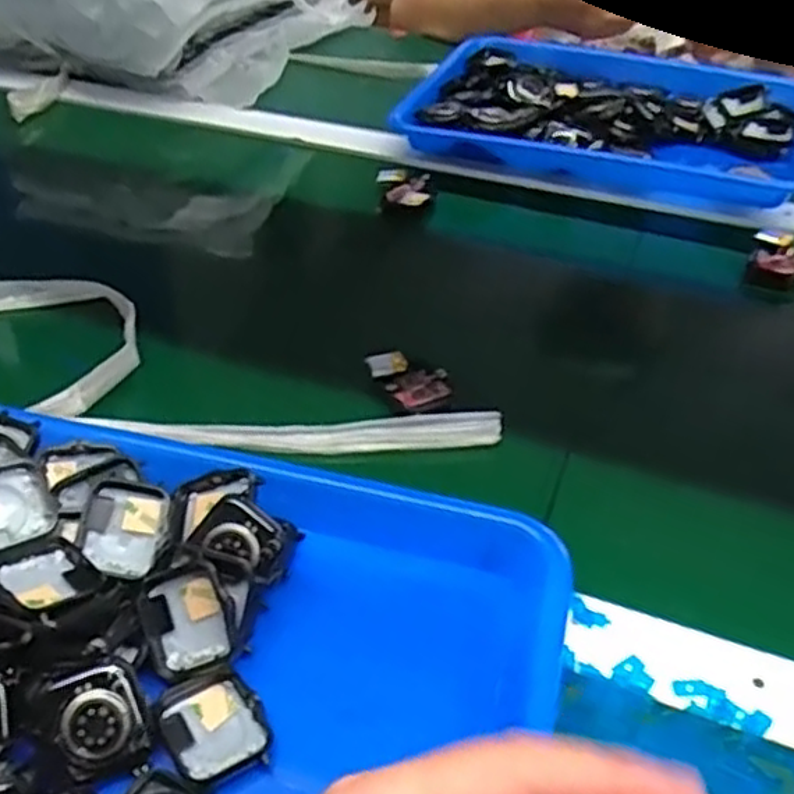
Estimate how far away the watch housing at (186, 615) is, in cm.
34.9
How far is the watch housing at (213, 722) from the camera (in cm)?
33.2
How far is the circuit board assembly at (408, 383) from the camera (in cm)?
49.7
